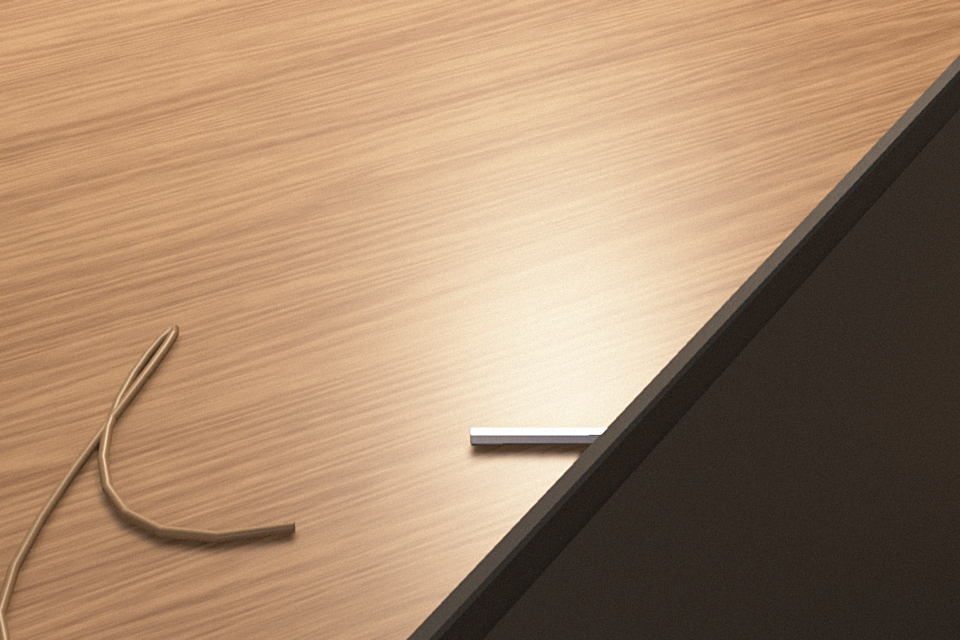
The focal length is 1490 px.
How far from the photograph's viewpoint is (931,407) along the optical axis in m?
0.45

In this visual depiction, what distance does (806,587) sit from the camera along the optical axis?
0.40 metres

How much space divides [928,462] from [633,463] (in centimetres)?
13.9

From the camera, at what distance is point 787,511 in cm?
39.5

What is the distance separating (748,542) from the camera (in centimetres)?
38.2

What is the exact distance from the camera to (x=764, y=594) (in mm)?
386

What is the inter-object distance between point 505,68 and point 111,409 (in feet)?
1.16

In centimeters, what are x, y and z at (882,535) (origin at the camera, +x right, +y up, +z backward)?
(11.5, -6.2, -42.8)

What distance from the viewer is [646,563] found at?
35.2 centimetres

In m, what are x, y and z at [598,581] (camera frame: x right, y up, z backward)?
(0.027, -0.060, -0.340)

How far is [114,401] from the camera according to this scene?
2.168 feet

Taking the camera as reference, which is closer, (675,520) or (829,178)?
(675,520)

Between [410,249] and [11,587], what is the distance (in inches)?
10.44

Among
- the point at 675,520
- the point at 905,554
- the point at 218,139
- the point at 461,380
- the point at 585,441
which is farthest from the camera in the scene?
the point at 218,139

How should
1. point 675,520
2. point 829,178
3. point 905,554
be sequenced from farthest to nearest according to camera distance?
point 829,178 > point 905,554 > point 675,520

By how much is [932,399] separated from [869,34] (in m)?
0.50

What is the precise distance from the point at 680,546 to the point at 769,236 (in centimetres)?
40.1

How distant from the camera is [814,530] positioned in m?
0.40

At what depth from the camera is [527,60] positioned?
901 millimetres

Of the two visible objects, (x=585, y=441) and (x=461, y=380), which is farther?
(x=461, y=380)

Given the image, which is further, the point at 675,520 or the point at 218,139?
the point at 218,139

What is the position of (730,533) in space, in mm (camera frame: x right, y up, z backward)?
(63, -54, -376)

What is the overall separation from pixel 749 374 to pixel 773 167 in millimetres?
424
